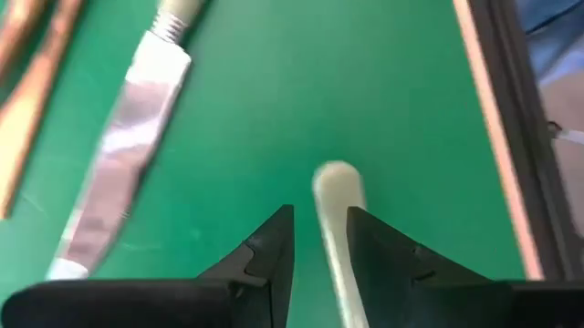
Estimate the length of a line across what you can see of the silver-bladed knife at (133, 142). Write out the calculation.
True size ≈ 2.4 cm
Endpoints: (103, 130), (155, 151)
Size in pixels = √((155 - 103)² + (151 - 130)²) = 56 px
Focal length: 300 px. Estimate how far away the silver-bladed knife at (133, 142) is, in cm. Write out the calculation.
Distance = focal length · true size / size in pixels = 300 · 2.4 / 56 = 12.9 cm
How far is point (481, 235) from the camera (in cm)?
13.5
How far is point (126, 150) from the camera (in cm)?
12.6
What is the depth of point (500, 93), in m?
0.132
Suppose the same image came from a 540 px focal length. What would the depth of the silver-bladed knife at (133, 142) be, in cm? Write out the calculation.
Distance = focal length · true size / size in pixels = 540 · 2.4 / 56 = 23.1 cm
